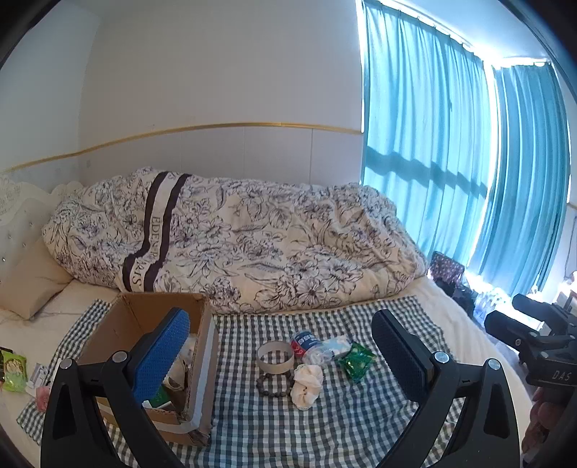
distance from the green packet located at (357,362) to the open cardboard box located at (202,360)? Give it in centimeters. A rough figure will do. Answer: 32 centimeters
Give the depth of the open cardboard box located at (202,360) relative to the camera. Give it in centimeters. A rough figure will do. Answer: 31 centimeters
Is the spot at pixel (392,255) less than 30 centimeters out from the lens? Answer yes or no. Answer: No
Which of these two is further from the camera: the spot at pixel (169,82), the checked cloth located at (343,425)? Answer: The spot at pixel (169,82)
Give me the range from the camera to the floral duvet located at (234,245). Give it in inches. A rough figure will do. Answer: 30 inches
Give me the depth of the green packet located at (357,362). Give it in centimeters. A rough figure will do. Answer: 42 centimeters
